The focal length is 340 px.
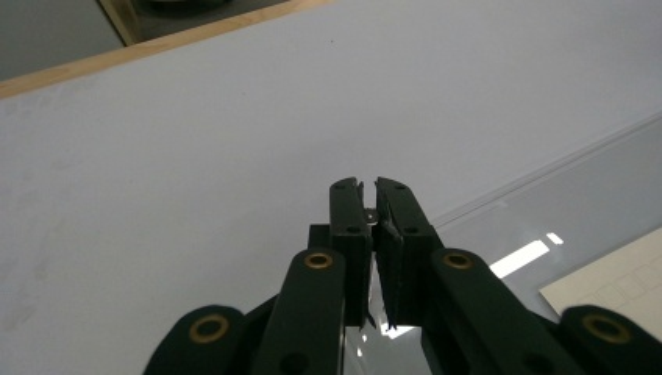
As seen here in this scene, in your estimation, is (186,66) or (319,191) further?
(186,66)

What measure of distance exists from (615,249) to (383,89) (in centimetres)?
15.3

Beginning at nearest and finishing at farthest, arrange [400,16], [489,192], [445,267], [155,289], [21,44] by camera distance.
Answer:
[445,267]
[155,289]
[489,192]
[400,16]
[21,44]

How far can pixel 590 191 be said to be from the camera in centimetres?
17.2

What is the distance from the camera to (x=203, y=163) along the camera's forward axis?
0.648 ft

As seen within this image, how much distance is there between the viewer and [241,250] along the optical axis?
0.164m

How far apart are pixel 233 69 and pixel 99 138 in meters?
0.100

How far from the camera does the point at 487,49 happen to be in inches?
9.73

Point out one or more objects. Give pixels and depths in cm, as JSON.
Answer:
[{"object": "sheet", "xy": [617, 285], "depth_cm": 14.5}]

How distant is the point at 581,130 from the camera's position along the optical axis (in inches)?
7.74

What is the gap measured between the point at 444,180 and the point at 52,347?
0.196m

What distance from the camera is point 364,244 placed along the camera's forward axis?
0.080 meters

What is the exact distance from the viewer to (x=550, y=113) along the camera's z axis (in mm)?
206

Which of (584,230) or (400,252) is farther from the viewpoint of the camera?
(584,230)

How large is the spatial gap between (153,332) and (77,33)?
4.085 feet

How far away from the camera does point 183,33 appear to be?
0.983ft

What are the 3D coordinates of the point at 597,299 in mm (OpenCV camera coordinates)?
(112, 47, 142)

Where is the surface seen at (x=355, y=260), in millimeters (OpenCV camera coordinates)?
(6, 17, 80)
